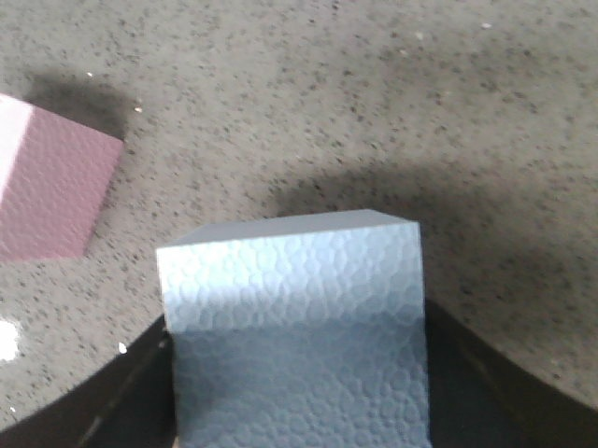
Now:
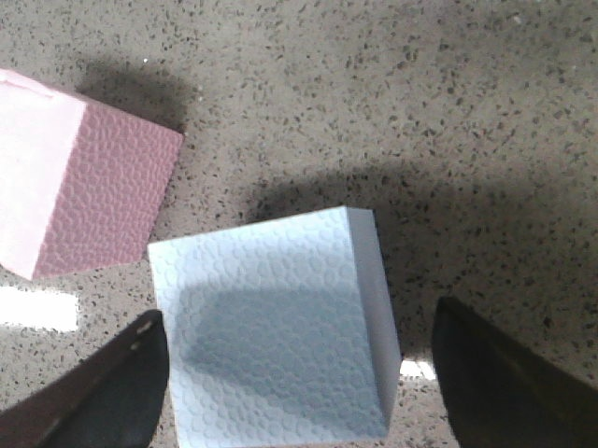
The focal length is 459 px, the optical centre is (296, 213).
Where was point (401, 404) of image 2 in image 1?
hidden
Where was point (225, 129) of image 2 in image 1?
[162, 137]
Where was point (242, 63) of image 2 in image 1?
[178, 80]
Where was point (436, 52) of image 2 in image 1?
[343, 78]
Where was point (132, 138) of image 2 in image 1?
[75, 141]
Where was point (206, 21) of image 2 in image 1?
[146, 42]
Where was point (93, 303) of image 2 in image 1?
[35, 298]
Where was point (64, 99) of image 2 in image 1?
[12, 103]
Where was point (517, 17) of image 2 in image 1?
[405, 51]
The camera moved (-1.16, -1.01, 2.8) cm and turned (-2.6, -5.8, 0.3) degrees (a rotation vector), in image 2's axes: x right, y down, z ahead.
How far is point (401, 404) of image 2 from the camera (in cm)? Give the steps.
In image 1: hidden, so can't triangulate
Depth ≈ 17.5 cm
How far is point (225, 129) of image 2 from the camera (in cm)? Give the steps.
In image 1: (162, 137)
Lens distortion: small
Without the rotation = (162, 137) rotated by (2.6, 5.8, -0.3) degrees = (210, 118)
Shift in x = 210 - 225 = -15 px
Pixels from centre = 210 - 296 = -86 px
Depth = (focal length · move right - pixels from centre · move ahead) / shift = (459 · (-1.16) - (-86) · 2.8) / (-15) = (-532.44 - (-240.8)) / (-15) = -291.64 / (-15) = 19.4 cm
